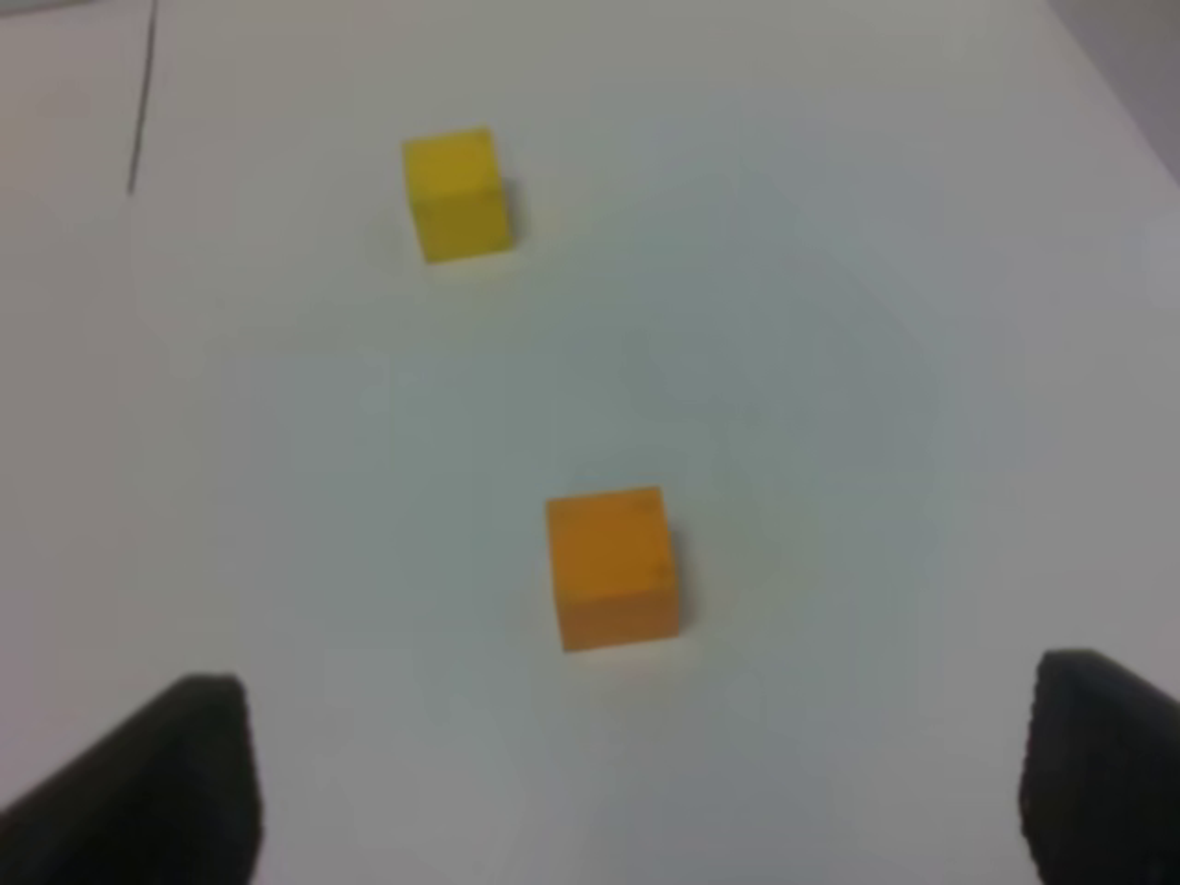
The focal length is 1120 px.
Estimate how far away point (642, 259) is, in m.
0.440
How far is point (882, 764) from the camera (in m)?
0.318
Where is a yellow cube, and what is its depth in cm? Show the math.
Location: (456, 194)
Edges: (445, 133), (469, 256)
Apparent size = √((469 - 445)² + (256 - 133)²) = 125 px
True size ≈ 4.8 cm
Distance from the camera = focal length · true size / apparent size = 1120 · 4.8 / 125 = 43.0 cm
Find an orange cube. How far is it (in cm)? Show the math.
Location: (613, 566)
Edges: (551, 576), (675, 561)
Apparent size = √((675 - 551)² + (576 - 561)²) = 125 px
True size ≈ 3.6 cm
Distance from the camera = focal length · true size / apparent size = 1120 · 3.6 / 125 = 32.3 cm
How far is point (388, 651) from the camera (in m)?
0.344
